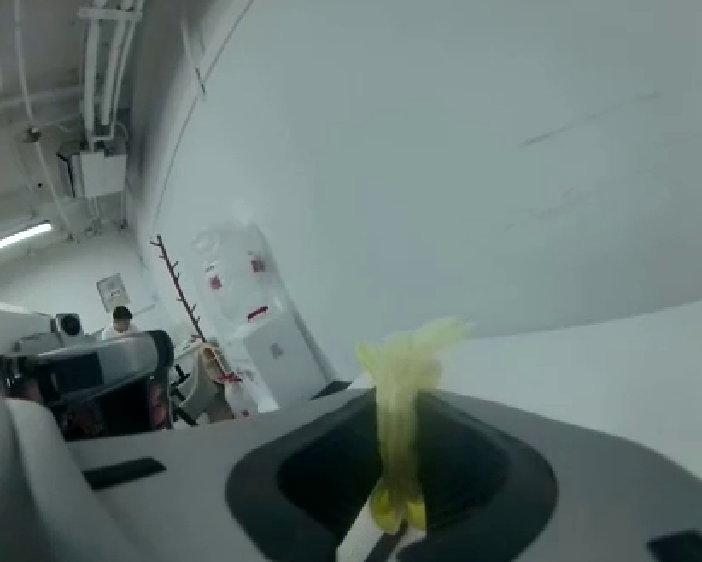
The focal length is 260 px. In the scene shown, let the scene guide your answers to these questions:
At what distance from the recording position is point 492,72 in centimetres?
40.4

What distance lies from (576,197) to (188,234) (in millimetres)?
2366

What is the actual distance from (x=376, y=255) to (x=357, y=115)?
0.433 meters

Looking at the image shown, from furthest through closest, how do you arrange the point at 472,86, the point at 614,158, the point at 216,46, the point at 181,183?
the point at 181,183 → the point at 216,46 → the point at 472,86 → the point at 614,158

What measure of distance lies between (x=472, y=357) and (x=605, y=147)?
50.2 cm

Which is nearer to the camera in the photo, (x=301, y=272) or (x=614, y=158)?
(x=614, y=158)

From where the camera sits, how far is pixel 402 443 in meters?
0.101

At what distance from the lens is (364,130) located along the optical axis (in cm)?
67.4

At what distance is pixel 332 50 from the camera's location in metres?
0.630

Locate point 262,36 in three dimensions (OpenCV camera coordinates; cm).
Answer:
(-40.8, -95.0, 77.9)

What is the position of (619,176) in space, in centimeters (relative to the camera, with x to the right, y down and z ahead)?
(53.0, -20.5, 31.9)

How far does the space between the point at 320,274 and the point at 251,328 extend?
0.414 m

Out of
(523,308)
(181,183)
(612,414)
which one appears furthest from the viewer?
(181,183)

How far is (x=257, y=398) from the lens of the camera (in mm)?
1289

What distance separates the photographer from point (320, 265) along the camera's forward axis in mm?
1019

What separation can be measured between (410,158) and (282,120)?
0.556 metres

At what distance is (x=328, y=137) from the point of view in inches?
30.04

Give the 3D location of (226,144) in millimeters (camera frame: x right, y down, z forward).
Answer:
(-646, -658, 1165)

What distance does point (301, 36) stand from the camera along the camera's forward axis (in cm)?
67.4

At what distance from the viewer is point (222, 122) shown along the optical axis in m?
1.125

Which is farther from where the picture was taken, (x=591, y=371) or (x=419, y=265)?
(x=419, y=265)

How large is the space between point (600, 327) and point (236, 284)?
125.5cm
